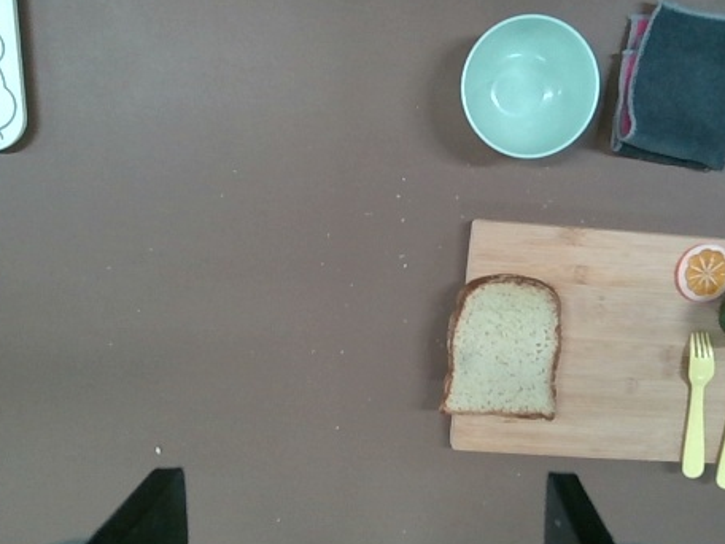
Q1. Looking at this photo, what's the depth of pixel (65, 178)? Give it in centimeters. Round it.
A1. 61 centimeters.

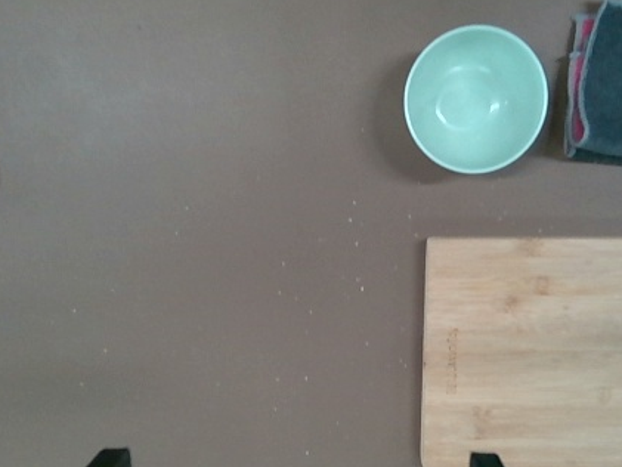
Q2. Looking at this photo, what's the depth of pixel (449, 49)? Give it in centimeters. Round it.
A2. 49 centimeters.

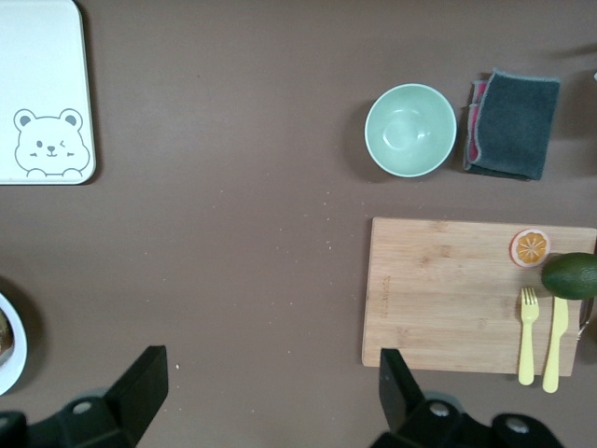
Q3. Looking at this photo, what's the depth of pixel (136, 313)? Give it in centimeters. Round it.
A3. 59 centimeters.

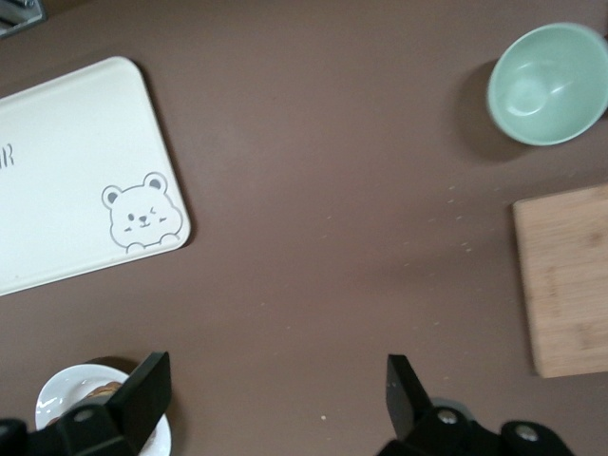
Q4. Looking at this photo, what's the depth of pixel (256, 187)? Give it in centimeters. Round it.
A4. 50 centimeters.

